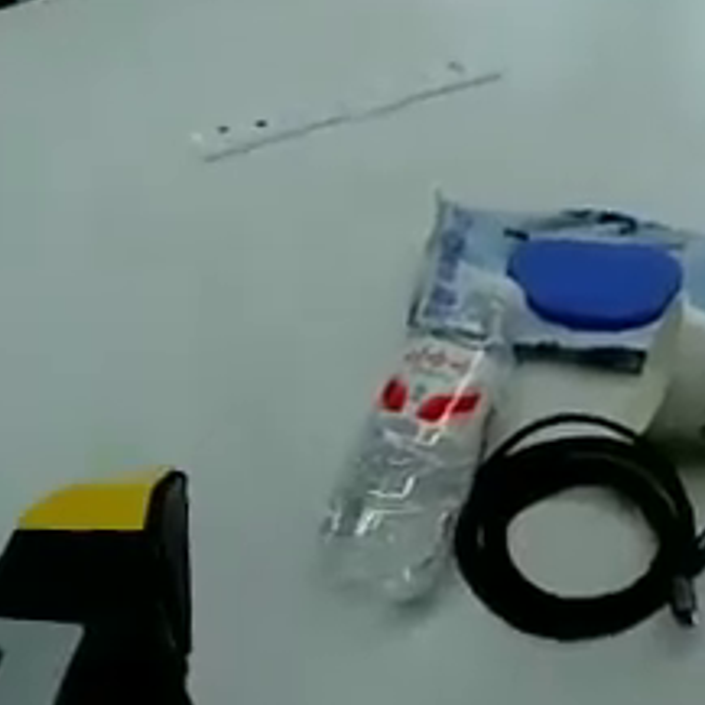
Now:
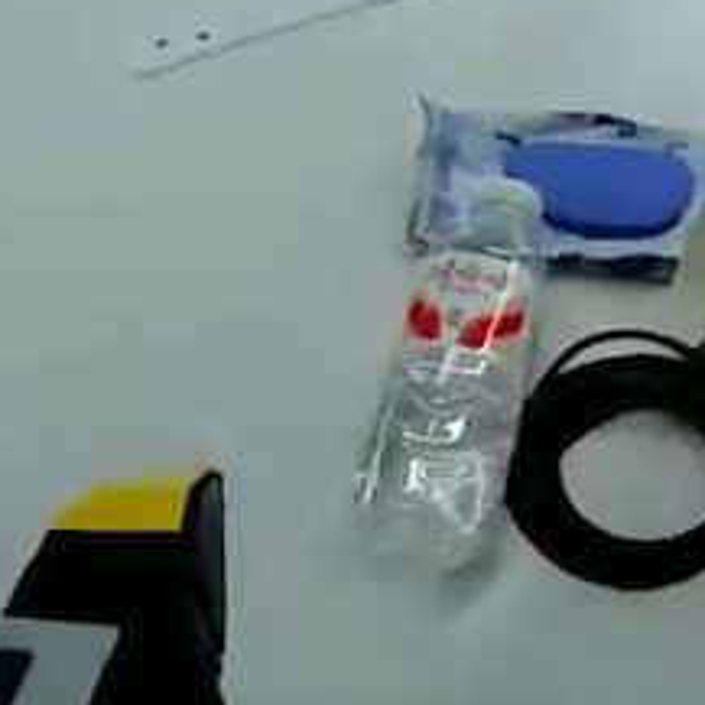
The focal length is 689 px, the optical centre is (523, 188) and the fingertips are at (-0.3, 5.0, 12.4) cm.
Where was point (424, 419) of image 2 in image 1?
[383, 476]
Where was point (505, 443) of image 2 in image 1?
[454, 503]
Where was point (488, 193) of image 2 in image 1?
[478, 286]
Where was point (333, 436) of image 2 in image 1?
[311, 480]
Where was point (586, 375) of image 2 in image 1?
[536, 452]
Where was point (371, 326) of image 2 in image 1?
[366, 394]
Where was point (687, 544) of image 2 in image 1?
[612, 604]
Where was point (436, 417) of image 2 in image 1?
[390, 476]
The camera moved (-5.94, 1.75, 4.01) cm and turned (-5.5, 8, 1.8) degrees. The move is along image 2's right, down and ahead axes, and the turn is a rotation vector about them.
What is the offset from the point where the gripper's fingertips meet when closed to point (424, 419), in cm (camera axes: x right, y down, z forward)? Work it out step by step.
In image 1: (383, 476)
Lens distortion: noticeable, but triangulation still works here
Without the rotation = (383, 476) rotated by (5.5, -8, -1.8) degrees = (294, 416)
Disparity in x = 294 - 424 = -130 px
Pixels from centre = 294 - 523 = -229 px
Depth = (focal length * move right - pixels from centre * move ahead) / disparity = (689 * (-5.94) - (-229) * 4.01) / (-130) = (-4092.66 - (-918.29)) / (-130) = -3174.37 / (-130) = 24.4 cm
Right of the camera ≈ -3.7 cm
Down from the camera ≈ 8.6 cm
Offset = (right, down, depth) - fingertips = (-3.7, 8.6, 24.4) - (-0.3, 5.0, 12.4) = (-3.4, 3.6, 12.0) cm
Between the fingers? no
